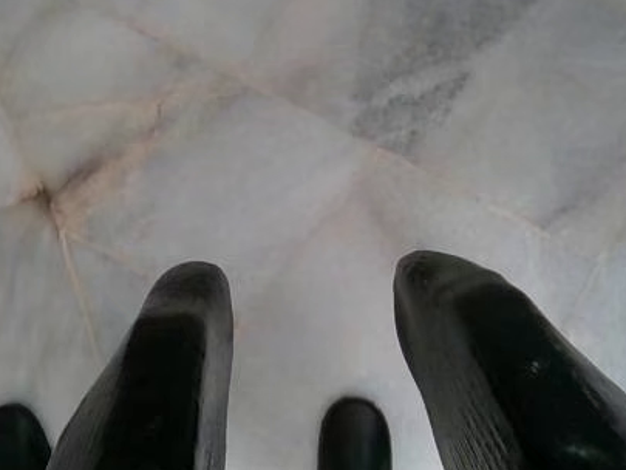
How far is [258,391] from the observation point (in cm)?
65.6

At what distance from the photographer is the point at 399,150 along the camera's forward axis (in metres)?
0.68

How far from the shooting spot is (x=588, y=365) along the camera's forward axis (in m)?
0.09

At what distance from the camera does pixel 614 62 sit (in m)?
0.69

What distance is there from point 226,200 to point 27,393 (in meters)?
0.30

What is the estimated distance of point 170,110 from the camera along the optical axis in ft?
2.26

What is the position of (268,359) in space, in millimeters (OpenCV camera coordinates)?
(-48, 131, 660)

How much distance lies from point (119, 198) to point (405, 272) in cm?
61.2

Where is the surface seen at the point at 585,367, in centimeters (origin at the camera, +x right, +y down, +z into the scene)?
(3.8, 1.8, 9.1)

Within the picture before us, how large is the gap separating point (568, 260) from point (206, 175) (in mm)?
391

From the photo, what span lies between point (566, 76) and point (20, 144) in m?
0.61

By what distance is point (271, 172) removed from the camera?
68.2 cm

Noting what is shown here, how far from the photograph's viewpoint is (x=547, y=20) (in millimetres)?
699

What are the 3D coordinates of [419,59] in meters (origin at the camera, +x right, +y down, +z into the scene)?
(0.116, -0.193, 0.694)

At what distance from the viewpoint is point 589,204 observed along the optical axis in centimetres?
67.8

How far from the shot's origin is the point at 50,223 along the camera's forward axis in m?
0.68

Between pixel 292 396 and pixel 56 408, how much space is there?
257 mm

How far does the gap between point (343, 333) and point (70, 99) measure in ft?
1.33
